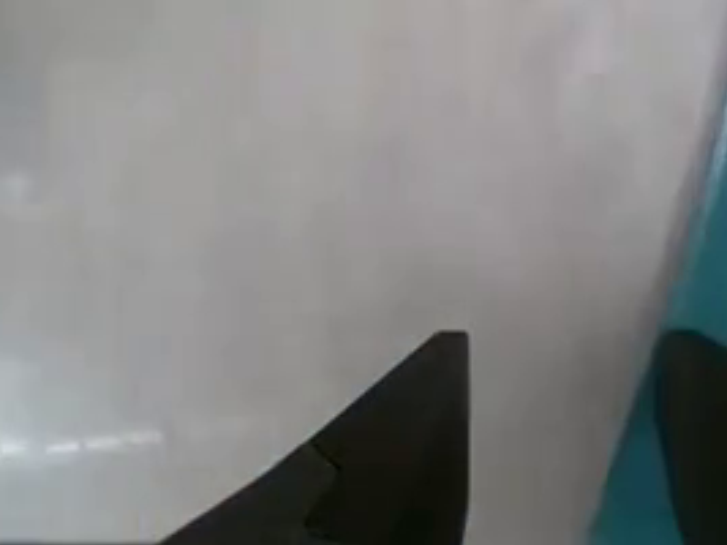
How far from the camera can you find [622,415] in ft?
0.386

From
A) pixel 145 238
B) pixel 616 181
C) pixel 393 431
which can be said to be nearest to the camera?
pixel 393 431

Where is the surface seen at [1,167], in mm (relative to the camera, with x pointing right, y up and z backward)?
(-59, 18, -155)

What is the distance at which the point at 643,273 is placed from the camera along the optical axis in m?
0.117

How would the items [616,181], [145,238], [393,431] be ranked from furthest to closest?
[145,238] > [616,181] > [393,431]

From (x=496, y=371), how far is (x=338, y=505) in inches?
2.45

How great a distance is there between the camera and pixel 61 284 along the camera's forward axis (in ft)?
0.493

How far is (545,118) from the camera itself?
123 mm

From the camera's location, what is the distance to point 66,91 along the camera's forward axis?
0.497 feet

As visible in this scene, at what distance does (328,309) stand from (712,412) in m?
0.060

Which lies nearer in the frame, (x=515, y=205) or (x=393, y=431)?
(x=393, y=431)

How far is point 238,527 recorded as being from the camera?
63mm

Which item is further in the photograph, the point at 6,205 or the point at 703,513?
the point at 6,205

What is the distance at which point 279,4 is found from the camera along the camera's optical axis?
138 millimetres

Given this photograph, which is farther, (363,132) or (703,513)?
(363,132)

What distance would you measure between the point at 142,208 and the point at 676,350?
0.085 meters

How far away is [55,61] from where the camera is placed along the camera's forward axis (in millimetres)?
152

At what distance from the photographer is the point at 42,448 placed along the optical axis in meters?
0.150

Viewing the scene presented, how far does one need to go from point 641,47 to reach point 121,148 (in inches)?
3.25

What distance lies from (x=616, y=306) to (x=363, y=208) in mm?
40

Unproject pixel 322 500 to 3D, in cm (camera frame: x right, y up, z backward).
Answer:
(-0.3, -1.6, -6.7)

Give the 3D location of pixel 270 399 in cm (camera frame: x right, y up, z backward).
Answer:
(-1.3, -1.9, -13.6)
